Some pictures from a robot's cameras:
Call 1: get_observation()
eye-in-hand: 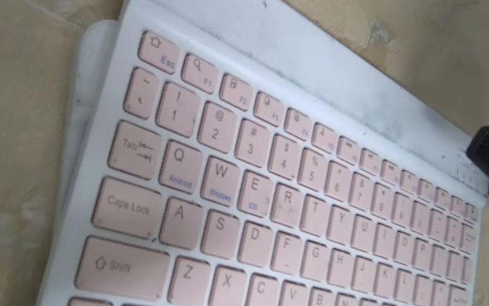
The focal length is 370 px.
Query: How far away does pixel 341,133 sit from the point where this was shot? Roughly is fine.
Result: Its depth is about 17 cm.
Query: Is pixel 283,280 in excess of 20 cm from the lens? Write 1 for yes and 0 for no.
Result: 0
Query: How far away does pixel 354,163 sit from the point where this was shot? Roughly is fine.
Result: 18 cm, roughly.
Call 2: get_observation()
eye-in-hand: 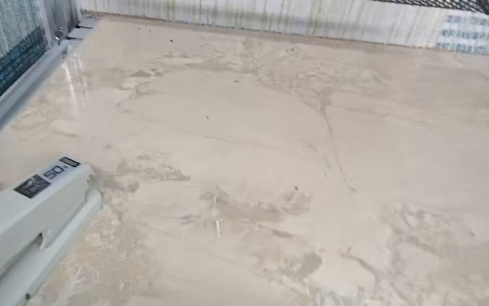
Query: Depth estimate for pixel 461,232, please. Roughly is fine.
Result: It's about 24 cm away.
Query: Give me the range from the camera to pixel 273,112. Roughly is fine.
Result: I'd estimate 30 cm.
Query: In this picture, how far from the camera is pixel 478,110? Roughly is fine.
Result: Its depth is about 33 cm.
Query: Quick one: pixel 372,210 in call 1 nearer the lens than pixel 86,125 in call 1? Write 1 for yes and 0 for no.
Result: 0
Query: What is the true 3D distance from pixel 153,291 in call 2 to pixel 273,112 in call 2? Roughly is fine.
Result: approx 17 cm
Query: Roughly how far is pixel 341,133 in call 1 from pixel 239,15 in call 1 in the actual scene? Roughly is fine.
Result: They're about 7 cm apart.
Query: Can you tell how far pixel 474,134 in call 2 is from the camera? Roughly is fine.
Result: It's 31 cm away.
